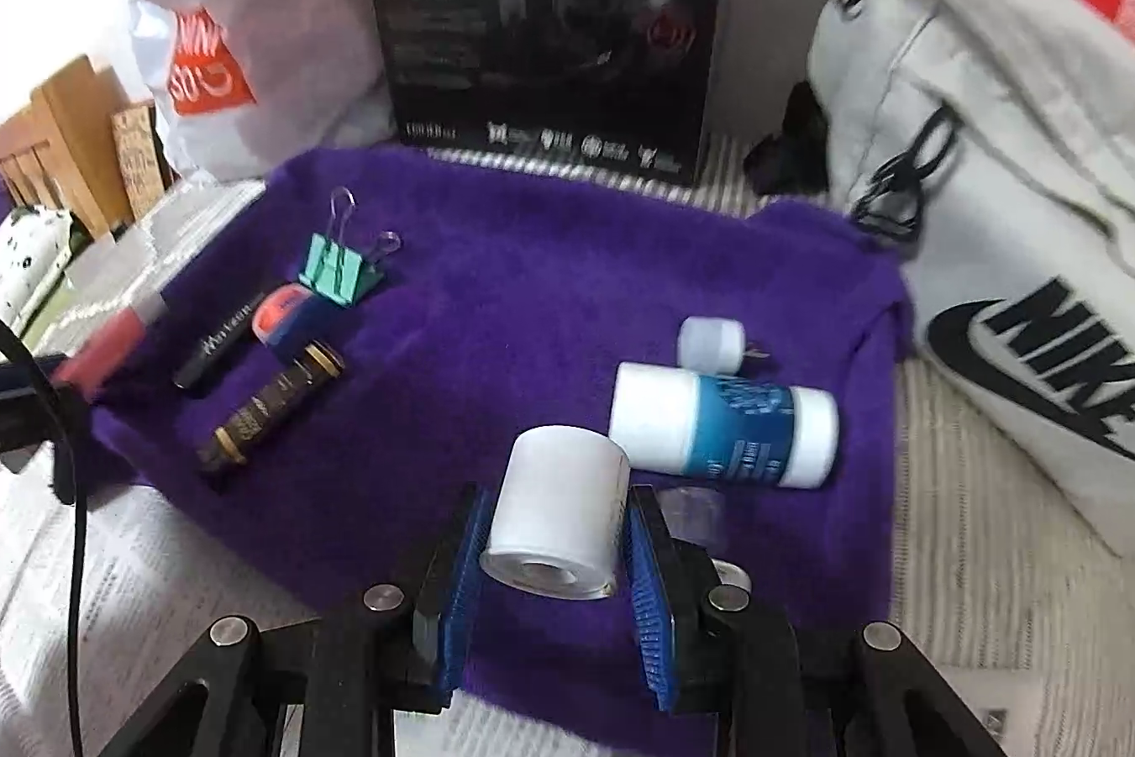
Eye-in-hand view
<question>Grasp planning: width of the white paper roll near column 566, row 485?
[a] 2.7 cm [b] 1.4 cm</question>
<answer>[a] 2.7 cm</answer>
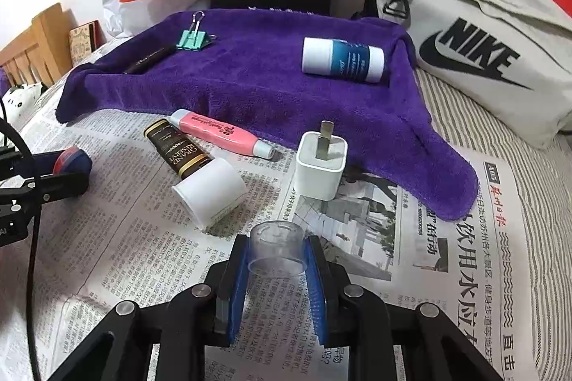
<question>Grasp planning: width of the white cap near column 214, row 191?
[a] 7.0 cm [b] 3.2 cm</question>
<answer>[b] 3.2 cm</answer>
